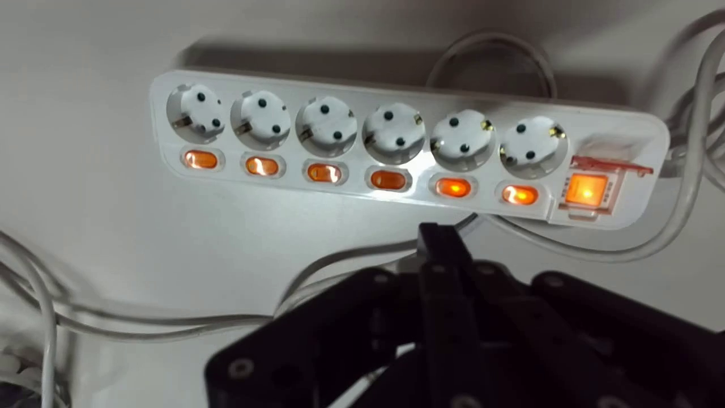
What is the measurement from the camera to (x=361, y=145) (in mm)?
261

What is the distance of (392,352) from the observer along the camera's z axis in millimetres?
125

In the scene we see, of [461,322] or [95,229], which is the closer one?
[461,322]

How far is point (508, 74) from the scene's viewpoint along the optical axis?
28.2cm

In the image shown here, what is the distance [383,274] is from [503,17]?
22.4cm

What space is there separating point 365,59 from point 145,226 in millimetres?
225

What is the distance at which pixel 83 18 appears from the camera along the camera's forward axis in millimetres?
284

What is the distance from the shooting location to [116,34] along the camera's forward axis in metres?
0.287

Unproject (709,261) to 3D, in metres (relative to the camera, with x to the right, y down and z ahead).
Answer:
(0.275, 0.044, 0.332)

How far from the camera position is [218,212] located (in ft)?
1.106

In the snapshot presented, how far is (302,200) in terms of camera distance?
0.329 meters

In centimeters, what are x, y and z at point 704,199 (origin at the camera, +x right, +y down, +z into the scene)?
(25.4, -0.5, 31.1)

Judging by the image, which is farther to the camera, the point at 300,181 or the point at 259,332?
the point at 300,181

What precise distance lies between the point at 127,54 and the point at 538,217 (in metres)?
0.303

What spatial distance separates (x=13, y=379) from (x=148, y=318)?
0.139 m

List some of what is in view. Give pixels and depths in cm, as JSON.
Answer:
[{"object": "main switch", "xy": [587, 190], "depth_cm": 26.0}]

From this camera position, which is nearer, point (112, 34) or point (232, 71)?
point (232, 71)

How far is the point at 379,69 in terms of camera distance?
11.31 inches
